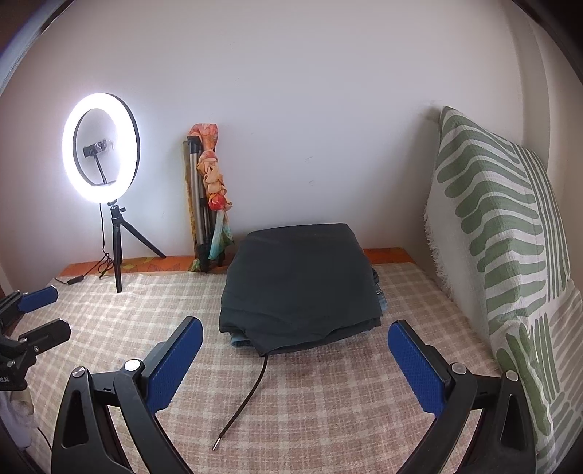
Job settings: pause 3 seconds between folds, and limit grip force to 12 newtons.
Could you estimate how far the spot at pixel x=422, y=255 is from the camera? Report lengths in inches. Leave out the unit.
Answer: 24.4
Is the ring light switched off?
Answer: No, it's lit.
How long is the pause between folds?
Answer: The pause between folds is 3 seconds.
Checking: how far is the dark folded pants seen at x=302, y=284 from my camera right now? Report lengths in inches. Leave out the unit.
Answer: 14.0
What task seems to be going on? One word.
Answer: Folding
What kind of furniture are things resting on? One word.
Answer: Bed
